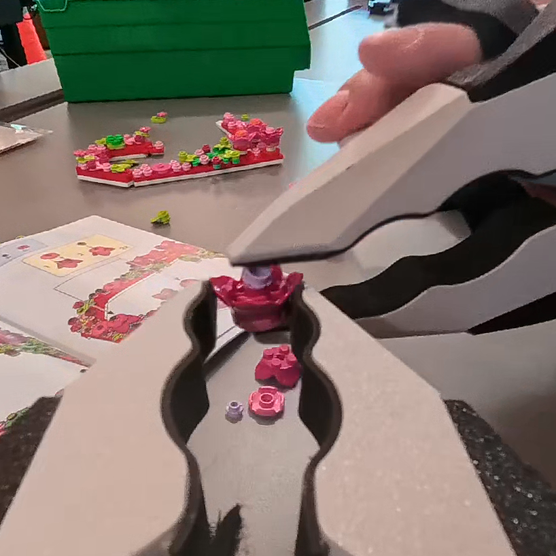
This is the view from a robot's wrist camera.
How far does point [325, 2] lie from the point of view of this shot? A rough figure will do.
I'd estimate 69in.
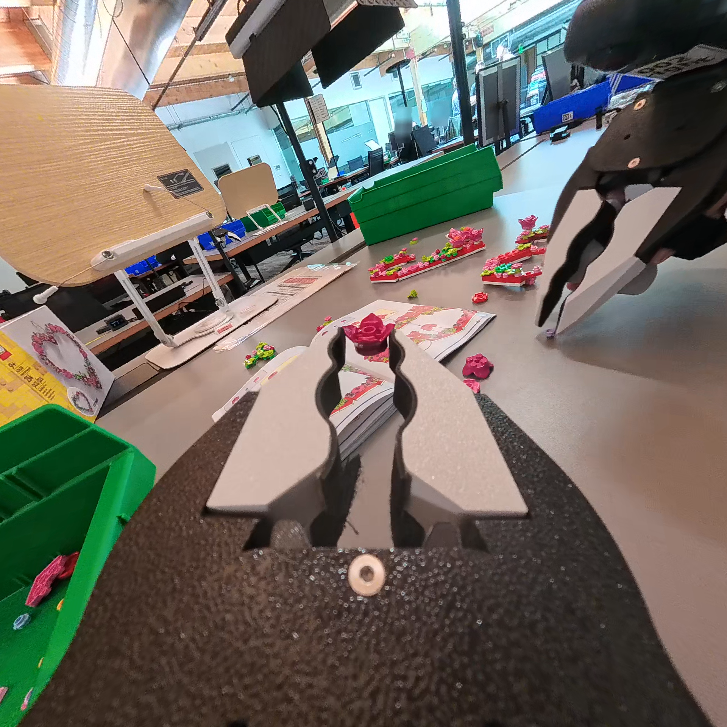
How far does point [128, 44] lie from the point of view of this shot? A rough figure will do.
I'd estimate 126in.
